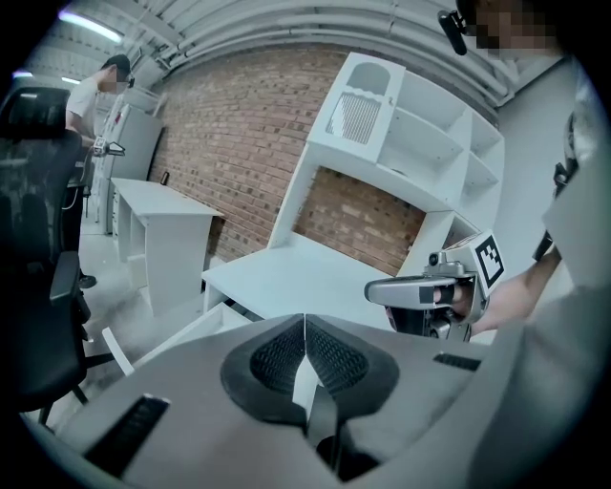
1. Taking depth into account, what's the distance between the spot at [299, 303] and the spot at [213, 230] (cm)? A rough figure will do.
Estimated: 106 cm.
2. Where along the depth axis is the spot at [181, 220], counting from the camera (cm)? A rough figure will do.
Around 70 cm.
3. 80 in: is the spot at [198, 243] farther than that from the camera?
Nope
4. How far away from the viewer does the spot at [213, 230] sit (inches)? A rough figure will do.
About 43 in from the camera.
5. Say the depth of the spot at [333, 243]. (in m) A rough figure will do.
About 0.89 m from the camera.
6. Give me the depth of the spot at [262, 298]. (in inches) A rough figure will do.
13 in from the camera.
